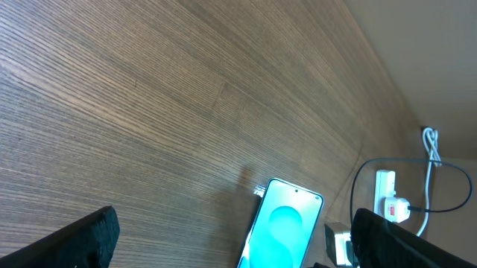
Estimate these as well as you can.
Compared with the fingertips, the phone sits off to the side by 1.8 in to the right.
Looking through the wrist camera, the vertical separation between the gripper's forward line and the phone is 6.1 in down.
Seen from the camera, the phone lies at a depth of 10.8 in.
